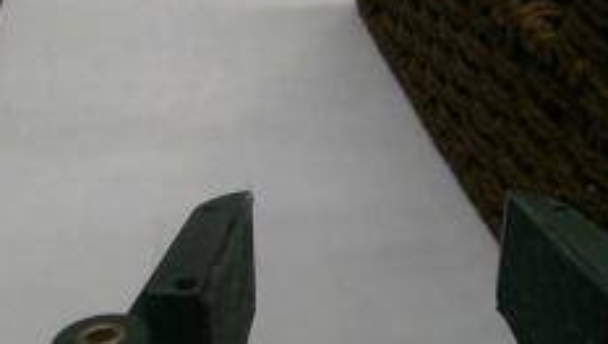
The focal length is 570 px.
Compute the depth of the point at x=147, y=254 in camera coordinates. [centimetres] 19.1
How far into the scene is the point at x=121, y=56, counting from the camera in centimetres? 27.5
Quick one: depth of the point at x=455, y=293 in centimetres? 18.9
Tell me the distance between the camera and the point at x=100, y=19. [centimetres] 29.9
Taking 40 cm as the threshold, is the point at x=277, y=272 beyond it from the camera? Nope.
